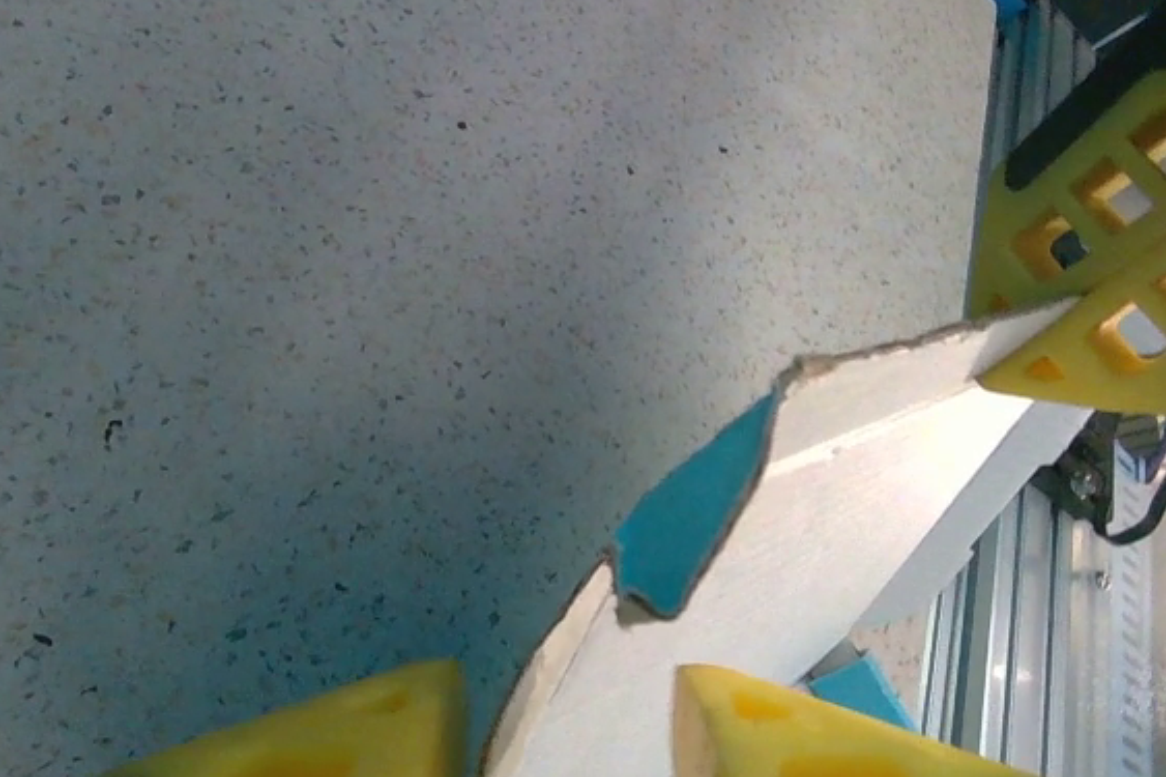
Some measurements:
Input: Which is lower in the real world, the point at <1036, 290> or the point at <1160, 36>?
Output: Of the point at <1036, 290> and the point at <1160, 36>, the point at <1036, 290> is lower.
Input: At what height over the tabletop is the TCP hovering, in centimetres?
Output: The fingertips are 14.3 cm off the tabletop.
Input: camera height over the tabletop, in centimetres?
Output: The lens's height over the tabletop is 22.8 cm.
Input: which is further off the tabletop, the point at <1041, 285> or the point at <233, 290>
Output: The one that's higher is the point at <1041, 285>.
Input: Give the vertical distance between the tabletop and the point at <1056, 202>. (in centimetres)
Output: Relative to the tabletop, the height of the point at <1056, 202> is 17.3 cm.
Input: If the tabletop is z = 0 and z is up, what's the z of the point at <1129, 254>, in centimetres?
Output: The point at <1129, 254> is 17.9 cm above the tabletop.
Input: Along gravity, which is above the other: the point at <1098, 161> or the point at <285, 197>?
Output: Of the point at <1098, 161> and the point at <285, 197>, the point at <1098, 161> is higher.
